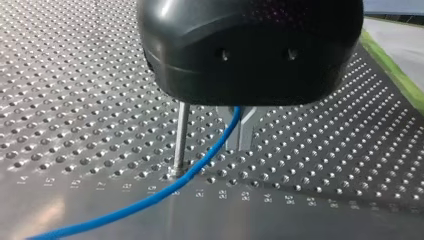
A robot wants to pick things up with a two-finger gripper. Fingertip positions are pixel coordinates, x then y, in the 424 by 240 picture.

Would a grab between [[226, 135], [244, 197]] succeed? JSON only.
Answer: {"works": false, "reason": "slips"}

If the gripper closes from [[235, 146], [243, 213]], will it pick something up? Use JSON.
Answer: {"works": false, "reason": "slips"}

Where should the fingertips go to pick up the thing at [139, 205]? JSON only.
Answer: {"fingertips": [[208, 134], [216, 196]]}

